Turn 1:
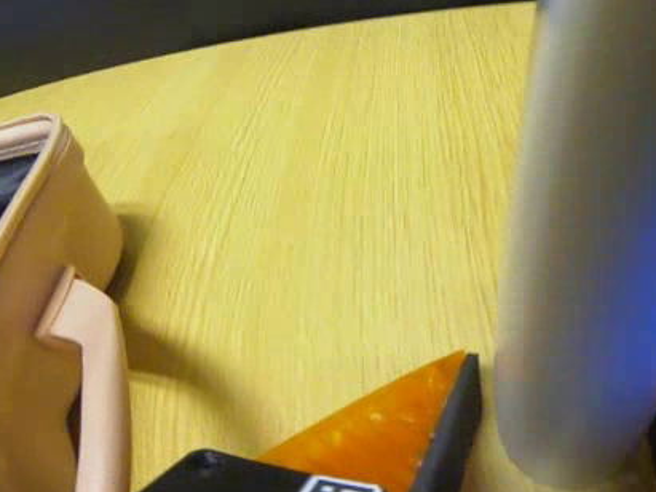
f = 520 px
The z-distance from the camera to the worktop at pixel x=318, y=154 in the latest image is 25.5 cm.
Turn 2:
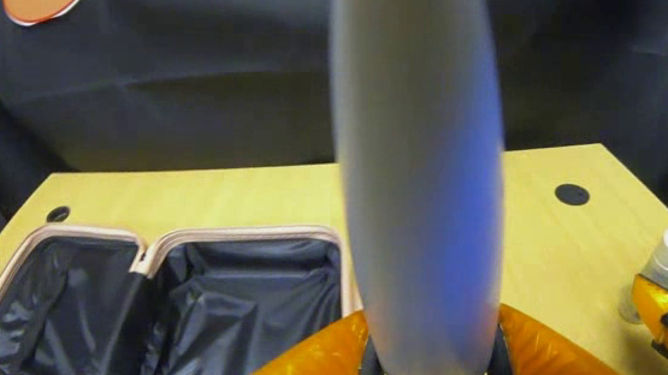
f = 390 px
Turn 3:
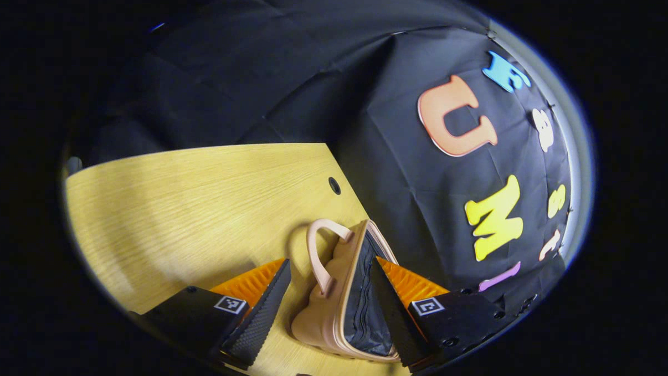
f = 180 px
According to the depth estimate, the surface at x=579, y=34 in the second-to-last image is 42.4 cm from the camera.
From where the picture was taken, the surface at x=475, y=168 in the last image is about 45.3 cm away.
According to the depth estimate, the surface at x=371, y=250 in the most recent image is 32.3 cm from the camera.
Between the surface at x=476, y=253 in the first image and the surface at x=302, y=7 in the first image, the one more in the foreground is the surface at x=476, y=253 in the first image.
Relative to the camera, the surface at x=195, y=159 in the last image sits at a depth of 12.7 cm.
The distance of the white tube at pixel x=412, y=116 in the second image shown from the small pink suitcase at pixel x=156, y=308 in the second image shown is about 37.9 cm.
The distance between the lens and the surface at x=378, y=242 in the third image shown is 33.3 cm.
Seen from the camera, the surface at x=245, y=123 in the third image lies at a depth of 50.2 cm.
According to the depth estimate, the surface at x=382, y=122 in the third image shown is 49.1 cm from the camera.
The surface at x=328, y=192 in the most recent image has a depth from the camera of 38.6 cm.
